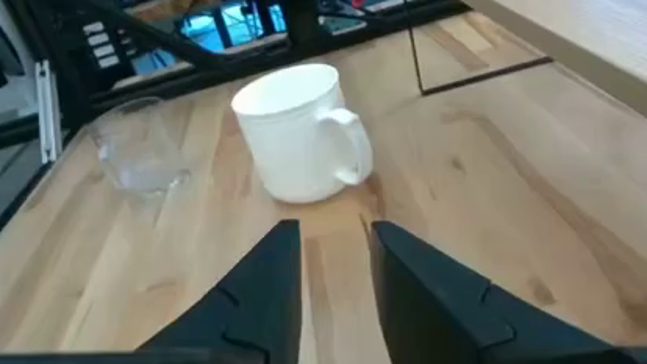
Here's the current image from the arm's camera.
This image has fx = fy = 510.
[request] Where is the handle seen at (352, 174) left-right relative to the gripper fingers, and how far? Round it.
[reply] Right: 3 cm.
[request] Are the gripper fingertips closer than 60 cm to the white mug seen at (303, 132)? (Y/N)
[reply] Y.
[request] What is the forward (approach-axis) distance from the jaw tips to the handle seen at (352, 174)? Round it.
[reply] 26 cm.
